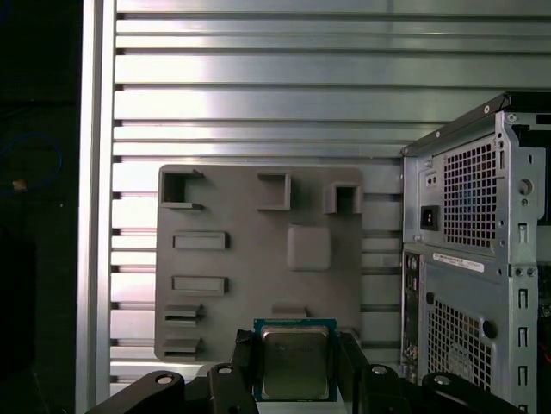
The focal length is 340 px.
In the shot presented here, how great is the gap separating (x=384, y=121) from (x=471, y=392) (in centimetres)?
31.8

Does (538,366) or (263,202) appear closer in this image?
(538,366)

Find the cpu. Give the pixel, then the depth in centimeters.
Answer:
[294, 363], 14.6 centimeters

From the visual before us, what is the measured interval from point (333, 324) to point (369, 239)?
22.9 cm

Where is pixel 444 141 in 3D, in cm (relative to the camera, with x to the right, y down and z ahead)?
(14.4, -5.9, 28.8)

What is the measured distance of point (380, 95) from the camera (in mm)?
372

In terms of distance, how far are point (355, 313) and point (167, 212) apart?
0.227m

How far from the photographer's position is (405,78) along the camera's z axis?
372 mm

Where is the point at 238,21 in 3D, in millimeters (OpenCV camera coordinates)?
(-41, -209, 374)

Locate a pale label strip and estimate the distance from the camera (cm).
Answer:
(455, 261), 25.2 cm

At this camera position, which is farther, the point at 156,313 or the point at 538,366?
the point at 156,313

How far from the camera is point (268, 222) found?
362 mm

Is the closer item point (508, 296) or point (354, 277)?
point (508, 296)

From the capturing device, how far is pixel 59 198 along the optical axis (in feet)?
3.989

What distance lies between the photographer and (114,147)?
37.1cm

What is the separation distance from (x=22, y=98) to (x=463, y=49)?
4.651 feet

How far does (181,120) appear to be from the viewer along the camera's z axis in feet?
1.222

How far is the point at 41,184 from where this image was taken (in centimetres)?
121.7

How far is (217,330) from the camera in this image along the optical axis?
1.179 feet
